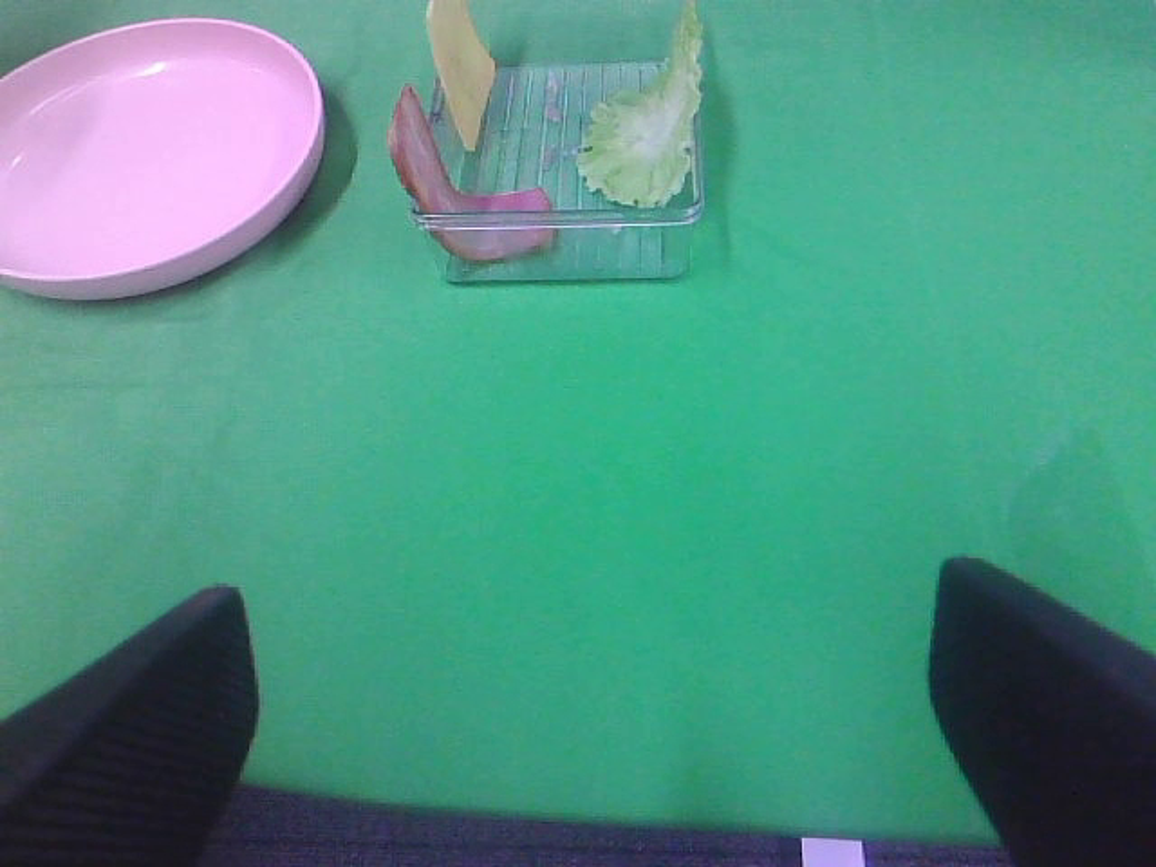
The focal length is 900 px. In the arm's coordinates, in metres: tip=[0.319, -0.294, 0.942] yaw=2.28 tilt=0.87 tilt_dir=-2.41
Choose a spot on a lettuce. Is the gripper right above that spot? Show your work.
Lettuce: pixel (640, 136)
Going straight down, the gripper lands at: (577, 799)
Error right in the picture ≈ 0.036 m
Error up in the picture ≈ 0.332 m
Picture right, in the arm's axes = (cos(yaw), sin(yaw)) = (cos(2.28), sin(2.28)) = (-0.651, 0.759)
Picture up, in the arm's axes = (-sin(yaw), cos(yaw)) = (-0.759, -0.651)
Move = error right × picture right + error up × picture up = 0.036 × (-0.651, 0.759) + 0.332 × (-0.759, -0.651) = (-0.275, -0.189) m
Target = tip + move = (0.319, -0.294) + (-0.275, -0.189) = (0.044, -0.483) m
Length of the move = √((-0.275)² + (-0.189)²) = 0.334 m
Lined up (within 0.02 m)? 0.334 ≥ 0.02, so no
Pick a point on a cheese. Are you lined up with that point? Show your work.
Cheese: pixel (466, 71)
Going straight down, the gripper lands at: (577, 799)
Error right in the picture ≈ -0.058 m
Error up in the picture ≈ 0.366 m
Picture right, in the arm's axes = (cos(yaw), sin(yaw)) = (cos(2.28), sin(2.28)) = (-0.651, 0.759)
Picture up, in the arm's axes = (-sin(yaw), cos(yaw)) = (-0.759, -0.651)
Move = error right × picture right + error up × picture up = -0.058 × (-0.651, 0.759) + 0.366 × (-0.759, -0.651) = (-0.240, -0.282) m
Target = tip + move = (0.319, -0.294) + (-0.240, -0.282) = (0.079, -0.576) m
Length of the move = √((-0.240)² + (-0.282)²) = 0.370 m
Lined up (within 0.02 m)? 0.370 ≥ 0.02, so no
